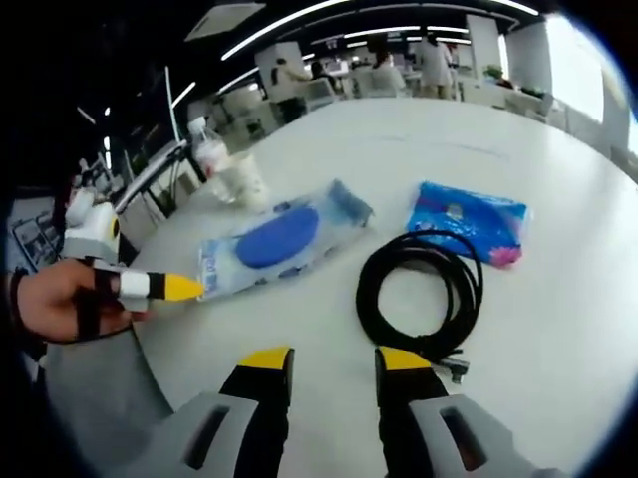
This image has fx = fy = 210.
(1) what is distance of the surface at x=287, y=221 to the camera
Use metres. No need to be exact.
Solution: 0.26 m
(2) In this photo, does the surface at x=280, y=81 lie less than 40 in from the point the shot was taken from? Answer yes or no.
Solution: no
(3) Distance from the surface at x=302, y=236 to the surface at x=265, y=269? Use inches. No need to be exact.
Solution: 2 in
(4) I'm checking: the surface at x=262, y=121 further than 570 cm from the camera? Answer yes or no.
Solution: no
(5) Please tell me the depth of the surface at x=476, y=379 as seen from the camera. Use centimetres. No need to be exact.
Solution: 10 cm
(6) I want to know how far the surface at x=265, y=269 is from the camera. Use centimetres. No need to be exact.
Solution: 22 cm
